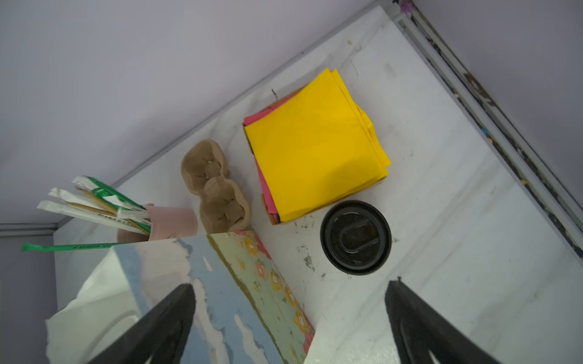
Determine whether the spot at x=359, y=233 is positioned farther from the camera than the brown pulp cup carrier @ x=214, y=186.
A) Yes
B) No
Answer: B
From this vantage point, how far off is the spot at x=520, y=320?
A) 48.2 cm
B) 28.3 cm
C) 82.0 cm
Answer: B
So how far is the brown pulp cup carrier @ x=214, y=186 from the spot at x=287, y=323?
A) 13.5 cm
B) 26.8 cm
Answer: B
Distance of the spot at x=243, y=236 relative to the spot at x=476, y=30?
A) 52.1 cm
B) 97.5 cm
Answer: A
